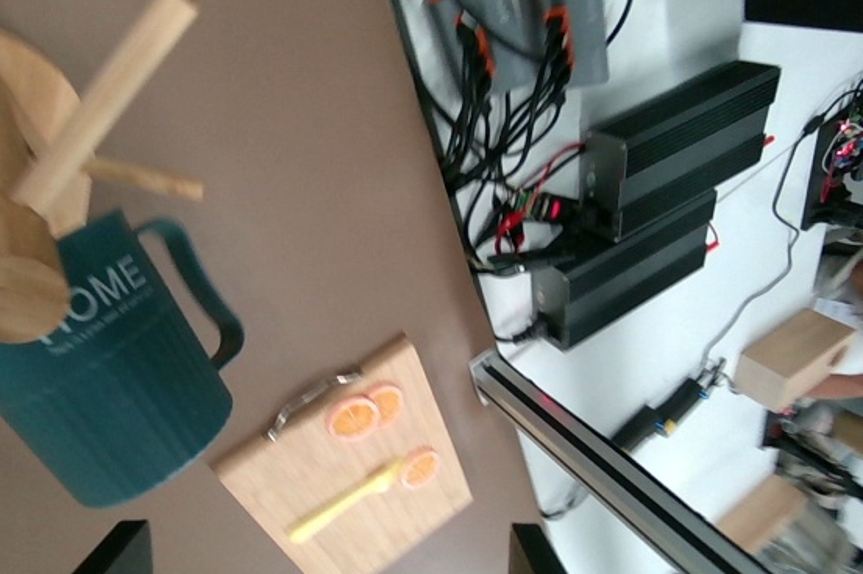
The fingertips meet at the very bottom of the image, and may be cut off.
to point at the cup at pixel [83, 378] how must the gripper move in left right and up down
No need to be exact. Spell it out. Left nine centimetres, up four centimetres
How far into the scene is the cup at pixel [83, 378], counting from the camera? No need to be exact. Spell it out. Twenty-one centimetres
